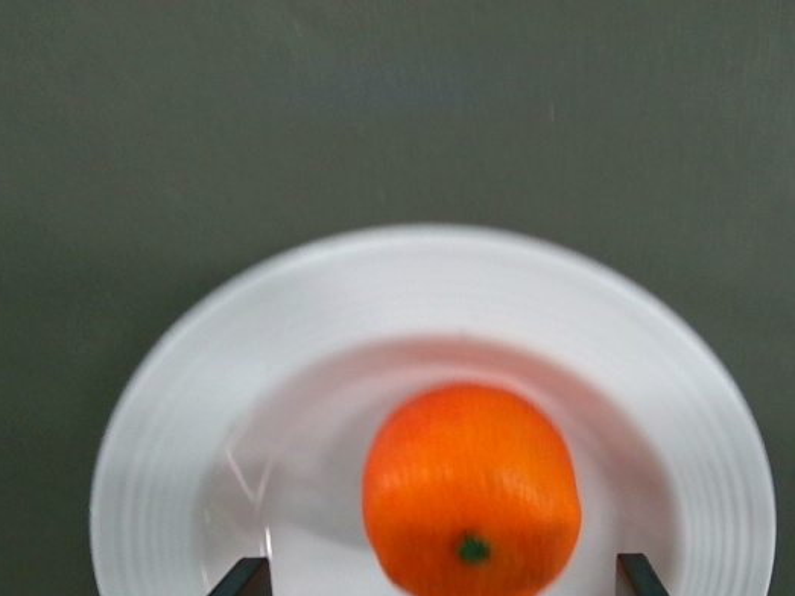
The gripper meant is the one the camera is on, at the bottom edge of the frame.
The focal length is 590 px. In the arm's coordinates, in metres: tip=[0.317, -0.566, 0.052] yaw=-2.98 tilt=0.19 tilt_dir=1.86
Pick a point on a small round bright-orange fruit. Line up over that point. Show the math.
Small round bright-orange fruit: pixel (471, 517)
Going straight down, the gripper lands at: (446, 592)
Error right in the picture ≈ 0.008 m
Error up in the picture ≈ 0.024 m
Picture right, in the arm's axes = (cos(yaw), sin(yaw)) = (cos(-2.98), sin(-2.98)) = (-0.987, -0.161)
Picture up, in the arm's axes = (-sin(yaw), cos(yaw)) = (0.161, -0.987)
Move = error right × picture right + error up × picture up = 0.008 × (-0.987, -0.161) + 0.024 × (0.161, -0.987) = (-0.004, -0.025) m
Goal = tip + move = (0.317, -0.566) + (-0.004, -0.025) = (0.313, -0.591) m
Length of the move = √((-0.004)² + (-0.025)²) = 0.025 m
Lined up to begin with (within 0.02 m)? 0.025 ≥ 0.02, so no
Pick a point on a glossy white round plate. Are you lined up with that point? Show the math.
Glossy white round plate: pixel (190, 396)
Going straight down, the gripper lands at: (446, 592)
Error right in the picture ≈ -0.075 m
Error up in the picture ≈ 0.052 m
Picture right, in the arm's axes = (cos(yaw), sin(yaw)) = (cos(-2.98), sin(-2.98)) = (-0.987, -0.161)
Picture up, in the arm's axes = (-sin(yaw), cos(yaw)) = (0.161, -0.987)
Move = error right × picture right + error up × picture up = -0.075 × (-0.987, -0.161) + 0.052 × (0.161, -0.987) = (0.082, -0.039) m
Goal = tip + move = (0.317, -0.566) + (0.082, -0.039) = (0.399, -0.605) m
Length of the move = √(0.082² + (-0.039)²) = 0.091 m
Lined up (within 0.02 m)? 0.091 ≥ 0.02, so no
